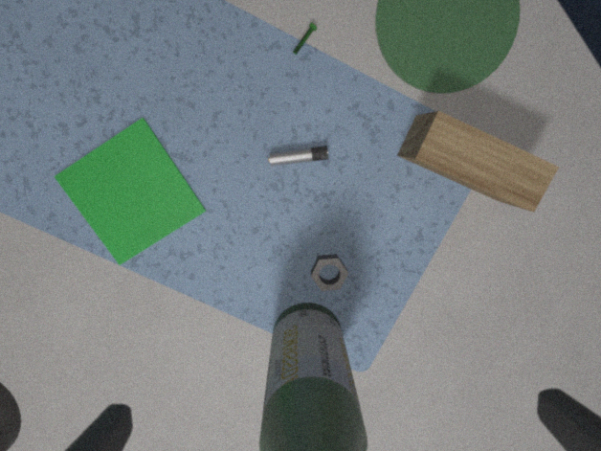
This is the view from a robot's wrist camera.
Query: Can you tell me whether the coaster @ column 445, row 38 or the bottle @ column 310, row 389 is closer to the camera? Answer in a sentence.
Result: Comparing the coaster @ column 445, row 38 with the bottle @ column 310, row 389, the nearer to the camera is the bottle.
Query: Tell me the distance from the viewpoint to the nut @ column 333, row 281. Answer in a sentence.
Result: The distance from the camera to the nut @ column 333, row 281 comes out to 33.6 cm.
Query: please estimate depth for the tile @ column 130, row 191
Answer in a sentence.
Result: The depth of the tile @ column 130, row 191 is 32.6 cm.
